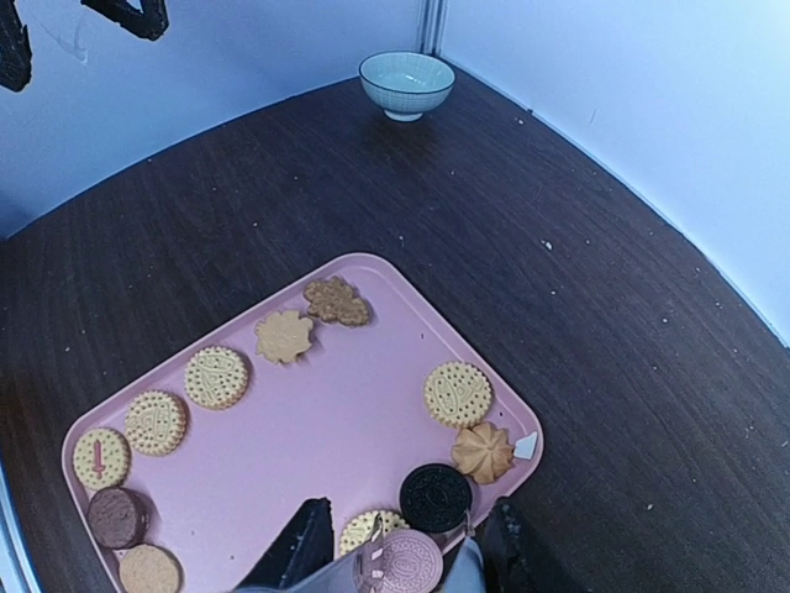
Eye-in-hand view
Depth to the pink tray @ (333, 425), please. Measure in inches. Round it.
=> 11 in or so.
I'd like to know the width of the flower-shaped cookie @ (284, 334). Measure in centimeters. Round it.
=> Something like 4 cm.
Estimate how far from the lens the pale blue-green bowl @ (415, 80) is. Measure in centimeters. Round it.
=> 47 cm, roughly.
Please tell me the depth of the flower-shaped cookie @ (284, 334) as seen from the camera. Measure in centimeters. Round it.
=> 29 cm from the camera.
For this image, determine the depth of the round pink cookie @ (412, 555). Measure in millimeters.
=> The depth is 220 mm.
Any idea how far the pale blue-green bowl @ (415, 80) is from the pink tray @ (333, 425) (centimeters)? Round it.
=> Estimated: 41 cm.
